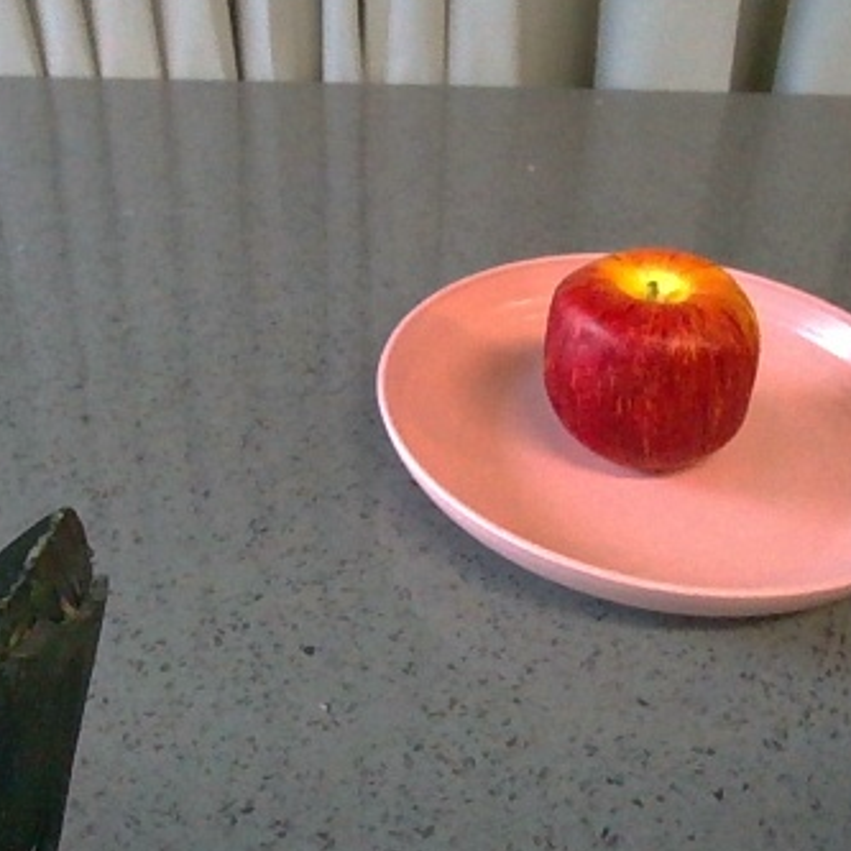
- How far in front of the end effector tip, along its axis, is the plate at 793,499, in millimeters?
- 176 mm
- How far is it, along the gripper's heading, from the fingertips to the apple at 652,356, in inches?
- 7.0 in
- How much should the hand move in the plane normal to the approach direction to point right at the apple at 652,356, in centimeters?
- Right 6.4 cm, then down 9.5 cm
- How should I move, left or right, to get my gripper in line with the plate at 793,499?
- Right
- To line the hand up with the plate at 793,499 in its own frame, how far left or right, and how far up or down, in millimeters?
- Right 116 mm, then down 148 mm
